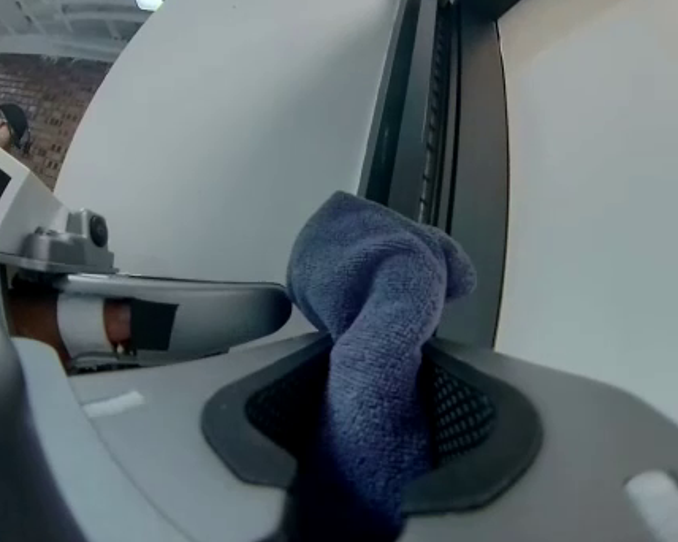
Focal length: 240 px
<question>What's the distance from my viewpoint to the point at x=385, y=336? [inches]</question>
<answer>3.4 in</answer>
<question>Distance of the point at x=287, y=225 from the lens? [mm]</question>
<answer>193 mm</answer>
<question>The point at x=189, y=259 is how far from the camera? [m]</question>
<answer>0.180 m</answer>
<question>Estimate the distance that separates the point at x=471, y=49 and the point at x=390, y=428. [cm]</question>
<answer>26.7 cm</answer>
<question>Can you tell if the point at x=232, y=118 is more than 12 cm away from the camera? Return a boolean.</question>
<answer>true</answer>
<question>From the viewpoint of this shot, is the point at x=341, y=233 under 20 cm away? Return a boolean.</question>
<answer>true</answer>
